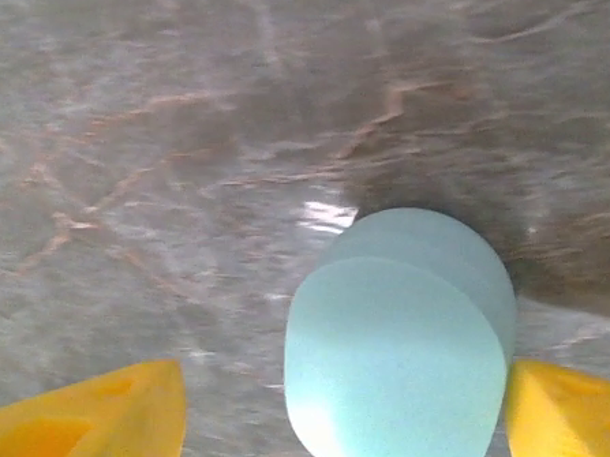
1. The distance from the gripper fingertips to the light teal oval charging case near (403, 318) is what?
0.018 meters.
